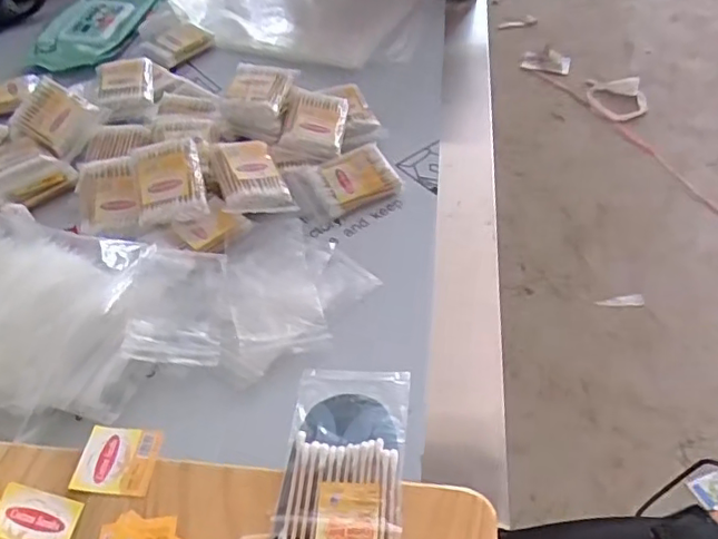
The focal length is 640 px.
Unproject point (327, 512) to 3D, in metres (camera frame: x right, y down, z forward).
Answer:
(-0.016, 0.124, 0.329)

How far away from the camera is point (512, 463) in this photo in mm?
903

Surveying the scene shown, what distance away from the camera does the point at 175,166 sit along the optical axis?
0.54m

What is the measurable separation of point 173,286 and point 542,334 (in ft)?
2.32

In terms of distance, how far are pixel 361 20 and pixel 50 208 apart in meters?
0.47

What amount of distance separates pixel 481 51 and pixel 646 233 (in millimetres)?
515

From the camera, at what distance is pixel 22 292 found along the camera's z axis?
17.78 inches

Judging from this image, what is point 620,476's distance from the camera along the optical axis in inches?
34.49

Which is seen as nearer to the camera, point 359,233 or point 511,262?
point 359,233

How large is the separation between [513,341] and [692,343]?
0.28 meters

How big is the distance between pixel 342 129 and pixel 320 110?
0.04m

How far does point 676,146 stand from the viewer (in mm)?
1350

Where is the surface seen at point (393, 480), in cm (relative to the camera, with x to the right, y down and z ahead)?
(1.8, 11.2, 34.2)

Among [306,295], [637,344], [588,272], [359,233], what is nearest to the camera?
[306,295]

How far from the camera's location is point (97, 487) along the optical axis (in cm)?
34.9

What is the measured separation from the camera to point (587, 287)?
1.10 metres

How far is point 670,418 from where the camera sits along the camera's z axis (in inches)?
37.11

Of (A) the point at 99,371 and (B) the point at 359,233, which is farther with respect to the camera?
(B) the point at 359,233

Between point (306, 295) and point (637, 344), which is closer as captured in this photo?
point (306, 295)

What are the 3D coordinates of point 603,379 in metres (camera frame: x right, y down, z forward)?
(0.374, 0.168, 0.990)

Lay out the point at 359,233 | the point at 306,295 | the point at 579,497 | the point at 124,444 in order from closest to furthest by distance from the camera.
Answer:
the point at 124,444, the point at 306,295, the point at 359,233, the point at 579,497

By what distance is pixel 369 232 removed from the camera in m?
0.55

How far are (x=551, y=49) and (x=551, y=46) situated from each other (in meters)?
0.01
